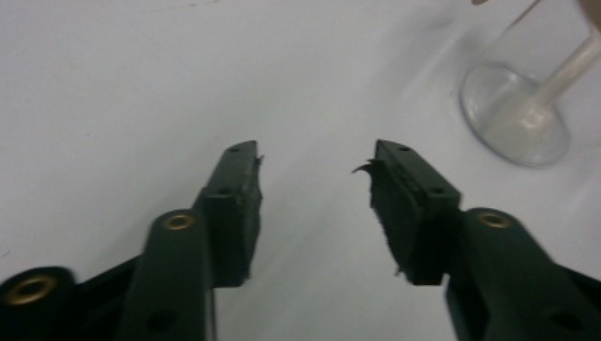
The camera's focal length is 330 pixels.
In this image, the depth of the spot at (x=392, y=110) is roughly 19.1 cm.
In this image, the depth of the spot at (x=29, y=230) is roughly 13.4 cm.
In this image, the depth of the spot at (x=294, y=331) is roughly 13.9 cm.
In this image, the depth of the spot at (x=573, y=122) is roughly 21.2 cm.
